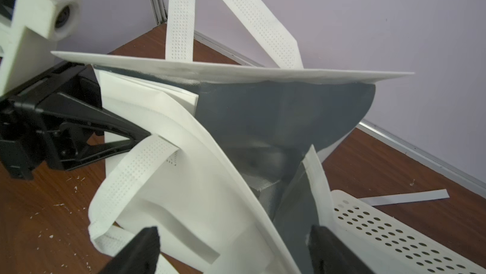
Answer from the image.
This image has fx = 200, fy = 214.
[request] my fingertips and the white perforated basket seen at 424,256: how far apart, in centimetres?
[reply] Around 37.2 cm to the white perforated basket seen at 424,256.
